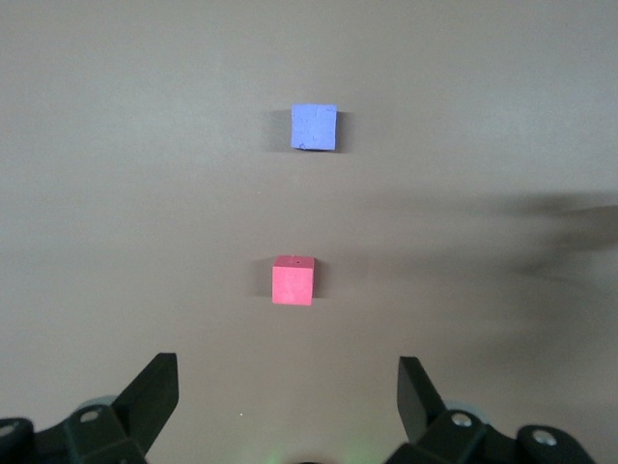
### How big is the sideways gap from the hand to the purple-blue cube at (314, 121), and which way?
13 millimetres to the right

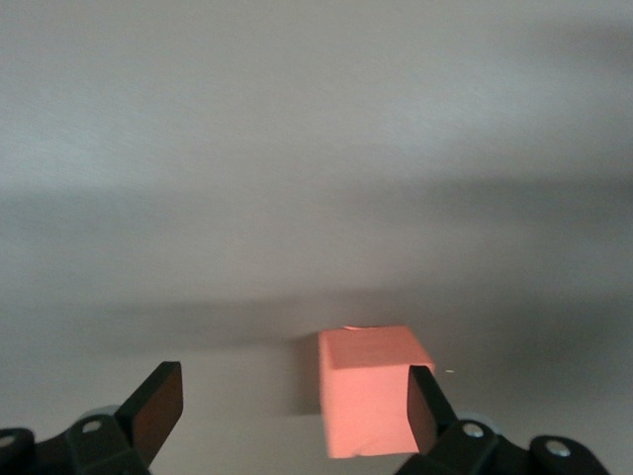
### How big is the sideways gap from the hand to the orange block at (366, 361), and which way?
38 millimetres to the right

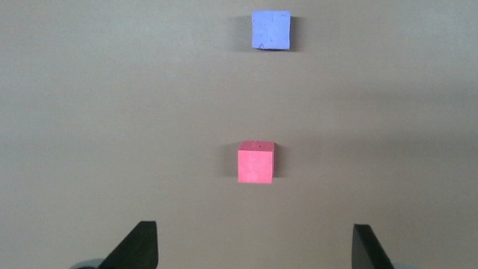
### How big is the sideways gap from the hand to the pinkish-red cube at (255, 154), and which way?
26 millimetres to the left

